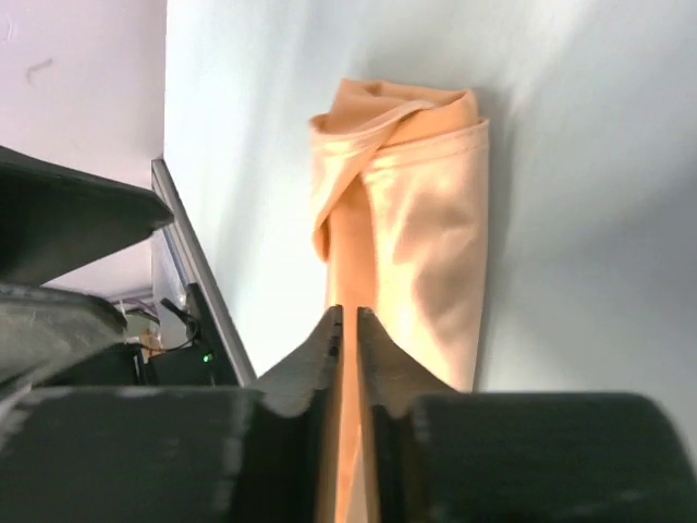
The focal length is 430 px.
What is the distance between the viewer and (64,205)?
15.1cm

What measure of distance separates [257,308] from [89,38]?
0.34m

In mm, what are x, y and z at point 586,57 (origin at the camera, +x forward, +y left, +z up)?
(122, -67, 59)

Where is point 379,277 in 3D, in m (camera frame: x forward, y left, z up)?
(0.183, -0.010, -0.007)

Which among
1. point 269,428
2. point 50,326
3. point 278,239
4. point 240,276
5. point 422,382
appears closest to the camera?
point 269,428

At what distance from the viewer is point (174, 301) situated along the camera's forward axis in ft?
1.89

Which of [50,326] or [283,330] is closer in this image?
[50,326]

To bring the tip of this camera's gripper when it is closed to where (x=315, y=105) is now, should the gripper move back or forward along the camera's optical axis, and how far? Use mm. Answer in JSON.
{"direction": "forward", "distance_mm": 89}

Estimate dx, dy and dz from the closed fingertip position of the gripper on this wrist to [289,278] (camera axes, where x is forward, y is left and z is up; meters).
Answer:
(0.147, 0.045, 0.005)

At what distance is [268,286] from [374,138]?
0.20 meters

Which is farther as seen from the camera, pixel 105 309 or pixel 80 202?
pixel 80 202

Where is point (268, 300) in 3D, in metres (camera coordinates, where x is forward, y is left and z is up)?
(0.333, 0.068, -0.030)

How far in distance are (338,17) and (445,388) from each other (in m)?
0.20

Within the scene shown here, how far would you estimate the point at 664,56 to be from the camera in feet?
0.35

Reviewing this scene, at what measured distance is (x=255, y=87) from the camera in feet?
0.97

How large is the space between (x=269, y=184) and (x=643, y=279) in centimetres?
23.7

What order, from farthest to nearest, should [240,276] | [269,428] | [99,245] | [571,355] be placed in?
[240,276], [99,245], [571,355], [269,428]

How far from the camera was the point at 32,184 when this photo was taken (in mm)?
145

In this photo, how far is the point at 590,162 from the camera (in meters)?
0.13

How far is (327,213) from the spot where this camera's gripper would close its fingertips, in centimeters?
5.0

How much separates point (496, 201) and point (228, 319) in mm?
329

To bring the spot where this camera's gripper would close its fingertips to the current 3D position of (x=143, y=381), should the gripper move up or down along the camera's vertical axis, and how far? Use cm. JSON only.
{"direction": "down", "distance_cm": 9.6}

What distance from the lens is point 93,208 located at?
0.15 meters

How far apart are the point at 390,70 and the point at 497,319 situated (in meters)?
0.12

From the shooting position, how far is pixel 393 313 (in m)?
0.18

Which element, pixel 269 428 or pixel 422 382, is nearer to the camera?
pixel 269 428

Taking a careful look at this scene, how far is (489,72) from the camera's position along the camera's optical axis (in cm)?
14.9
